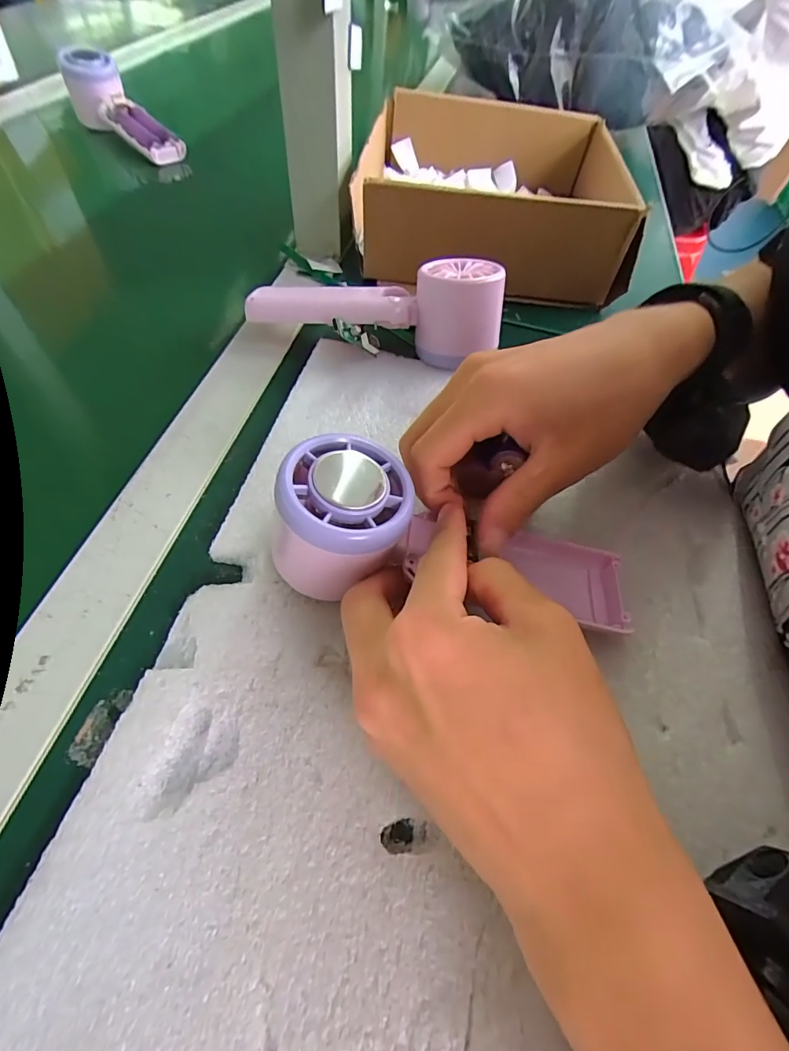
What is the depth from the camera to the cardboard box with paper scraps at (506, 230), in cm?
40.3
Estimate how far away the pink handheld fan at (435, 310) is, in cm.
30.4
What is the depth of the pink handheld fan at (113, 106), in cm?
49.5
